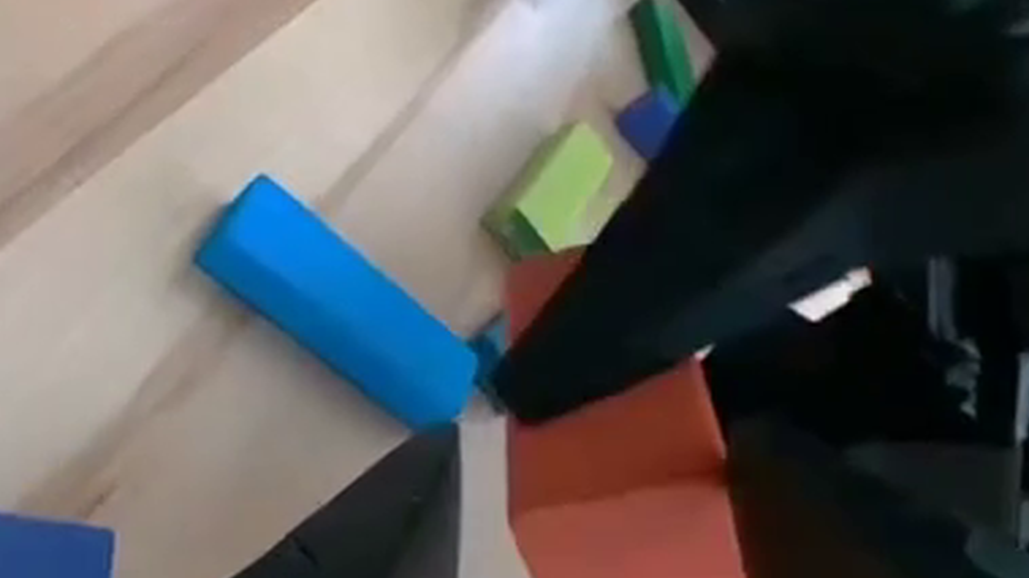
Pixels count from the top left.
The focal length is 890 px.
The width across the blue block at x=272, y=256 works out to 2.6 cm.
The true length of the blue block at x=272, y=256, not its pixel size, is 7.7 cm.
In the depth comparison of the orange-red block at x=617, y=497 and the green block at x=533, y=218, the closer one is the orange-red block.
